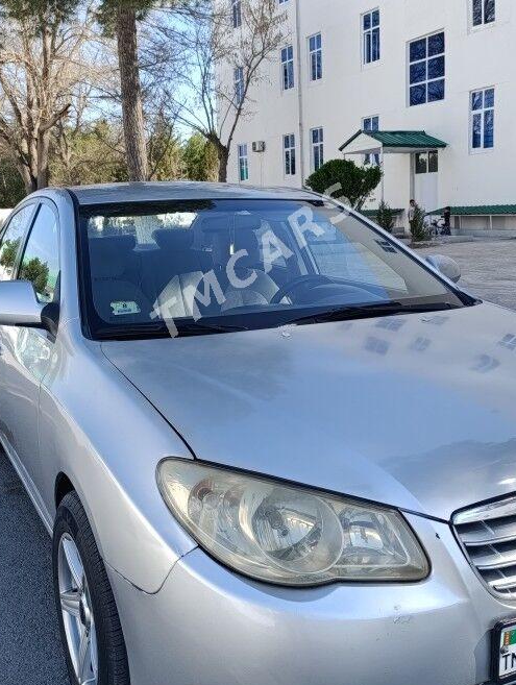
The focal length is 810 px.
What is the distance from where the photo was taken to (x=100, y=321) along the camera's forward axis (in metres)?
2.78

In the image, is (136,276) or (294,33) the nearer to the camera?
(136,276)

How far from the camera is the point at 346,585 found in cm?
175

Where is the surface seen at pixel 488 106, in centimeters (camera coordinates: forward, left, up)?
(2532, -727, 744)

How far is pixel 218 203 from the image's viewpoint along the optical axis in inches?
142

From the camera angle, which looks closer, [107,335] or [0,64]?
[107,335]

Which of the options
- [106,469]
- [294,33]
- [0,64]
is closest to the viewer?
[106,469]

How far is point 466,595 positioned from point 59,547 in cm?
133

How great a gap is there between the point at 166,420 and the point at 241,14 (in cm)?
3549

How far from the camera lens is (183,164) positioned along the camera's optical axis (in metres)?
48.4

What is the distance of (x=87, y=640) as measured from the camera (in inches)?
93.4

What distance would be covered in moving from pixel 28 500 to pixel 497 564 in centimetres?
301

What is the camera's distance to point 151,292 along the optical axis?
3.02 metres

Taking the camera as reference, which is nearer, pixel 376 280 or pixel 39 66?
pixel 376 280

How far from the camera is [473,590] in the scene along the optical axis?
1.76 metres

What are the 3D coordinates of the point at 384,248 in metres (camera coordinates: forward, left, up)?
(3.73, -0.58, 0.44)

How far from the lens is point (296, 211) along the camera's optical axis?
3.75 metres

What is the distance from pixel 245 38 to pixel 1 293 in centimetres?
3452

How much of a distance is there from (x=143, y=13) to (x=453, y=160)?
13.9 m

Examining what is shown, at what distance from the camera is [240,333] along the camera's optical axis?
2.79 meters

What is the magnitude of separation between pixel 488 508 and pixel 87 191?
2573 mm

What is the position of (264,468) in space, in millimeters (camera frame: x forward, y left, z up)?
(1878, -15, -292)

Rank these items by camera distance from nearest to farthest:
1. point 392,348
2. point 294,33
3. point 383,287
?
point 392,348 → point 383,287 → point 294,33
